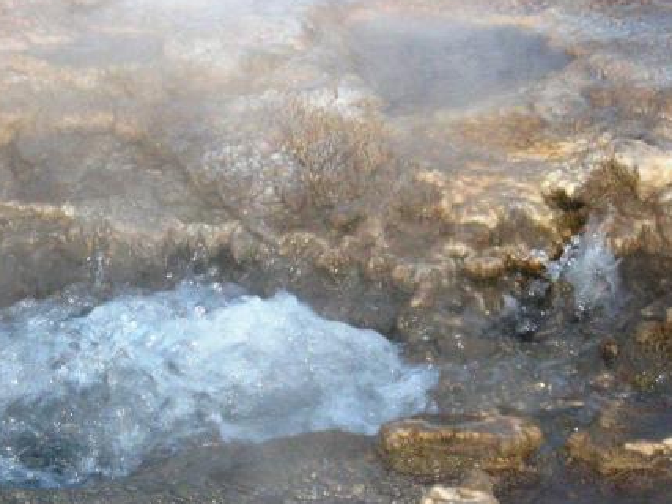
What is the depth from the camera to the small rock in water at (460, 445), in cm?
319.9
